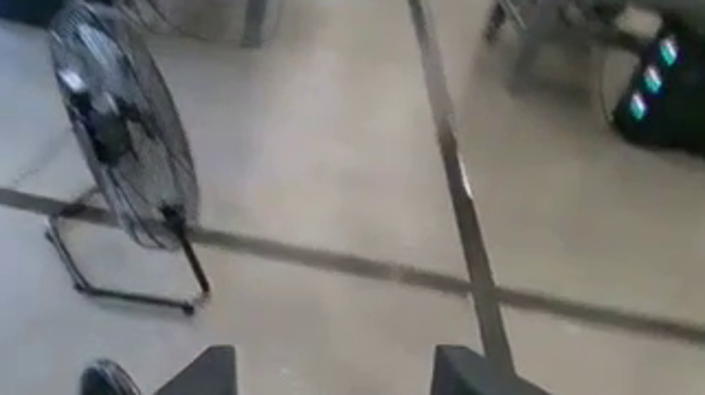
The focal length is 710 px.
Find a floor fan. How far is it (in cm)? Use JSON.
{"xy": [115, 93], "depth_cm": 138.3}
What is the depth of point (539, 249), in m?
2.104
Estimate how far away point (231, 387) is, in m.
0.089
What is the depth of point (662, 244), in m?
2.262
